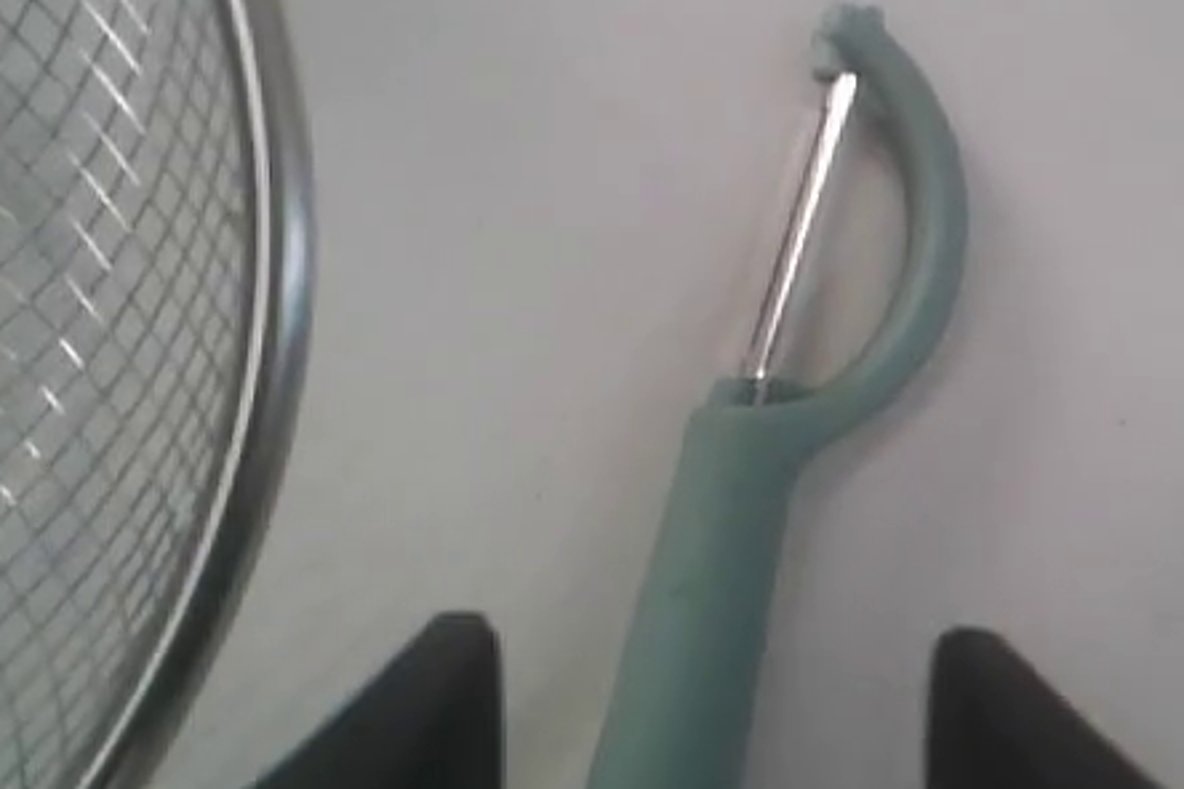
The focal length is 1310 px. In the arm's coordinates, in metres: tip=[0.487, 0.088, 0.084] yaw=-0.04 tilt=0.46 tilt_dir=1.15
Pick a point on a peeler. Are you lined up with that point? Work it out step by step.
Peeler: pixel (702, 654)
Spot straight below the gripper: (626, 643)
Offset right in the image ≈ 0.009 m
Offset up in the image ≈ -0.001 m
Image right, in the arm's axes = (cos(yaw), sin(yaw)) = (cos(-0.04), sin(-0.04)) = (0.999, -0.040)
Image up, in the arm's axes = (-sin(yaw), cos(yaw)) = (0.040, 0.999)
Move = offset right · image right + offset up · image up = 0.009 · (0.999, -0.040) + (-0.001) · (0.040, 0.999) = (0.009, -0.001) m
Target = tip + move = (0.487, 0.088) + (0.009, -0.001) = (0.496, 0.087) m
Length of the move = √(0.009² + (-0.001)²) = 0.009 m
Lined up (within 0.02 m)? 0.009 < 0.02, so yes
